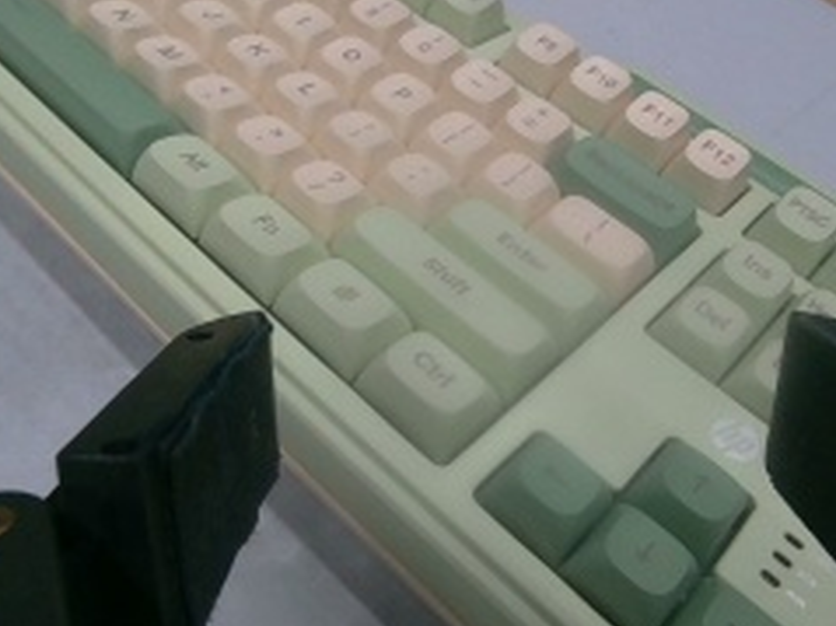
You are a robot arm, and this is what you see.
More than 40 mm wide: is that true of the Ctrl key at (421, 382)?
no
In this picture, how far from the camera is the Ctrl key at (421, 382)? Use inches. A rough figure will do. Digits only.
5
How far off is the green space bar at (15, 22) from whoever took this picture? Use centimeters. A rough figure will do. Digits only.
18
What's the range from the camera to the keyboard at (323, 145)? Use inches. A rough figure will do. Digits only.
7
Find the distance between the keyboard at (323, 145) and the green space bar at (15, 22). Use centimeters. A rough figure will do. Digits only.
8
